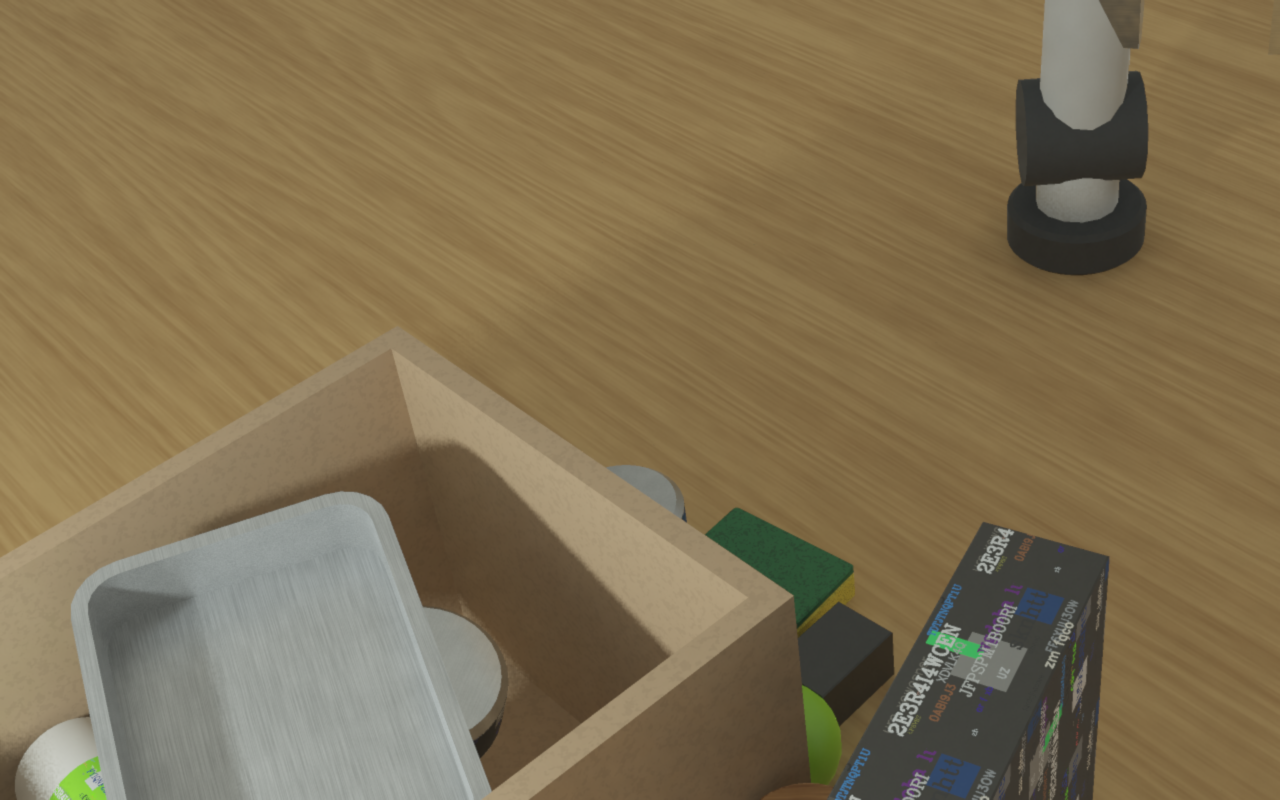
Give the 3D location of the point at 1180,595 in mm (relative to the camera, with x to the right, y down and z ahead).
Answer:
(315, 114, 1012)

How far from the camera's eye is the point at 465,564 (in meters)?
1.003

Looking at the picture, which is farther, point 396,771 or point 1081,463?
point 1081,463

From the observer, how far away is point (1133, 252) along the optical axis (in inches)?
49.58

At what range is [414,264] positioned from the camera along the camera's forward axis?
4.515ft

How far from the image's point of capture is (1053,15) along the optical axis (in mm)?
1144

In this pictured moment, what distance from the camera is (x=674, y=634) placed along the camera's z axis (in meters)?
0.828

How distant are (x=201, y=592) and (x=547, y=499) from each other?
0.576 ft

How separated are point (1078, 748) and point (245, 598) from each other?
0.400m

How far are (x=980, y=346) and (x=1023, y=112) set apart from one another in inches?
6.58

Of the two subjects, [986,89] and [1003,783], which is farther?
[986,89]

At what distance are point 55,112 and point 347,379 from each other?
883 millimetres

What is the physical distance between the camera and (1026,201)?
1279 millimetres

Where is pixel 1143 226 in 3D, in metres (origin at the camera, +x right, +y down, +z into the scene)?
(0.366, -0.126, 1.260)

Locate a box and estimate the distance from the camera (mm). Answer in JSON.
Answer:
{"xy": [845, 659], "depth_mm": 958}

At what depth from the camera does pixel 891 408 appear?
3.844ft

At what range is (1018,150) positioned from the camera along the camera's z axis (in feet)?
4.149

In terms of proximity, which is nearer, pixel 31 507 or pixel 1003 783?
pixel 1003 783
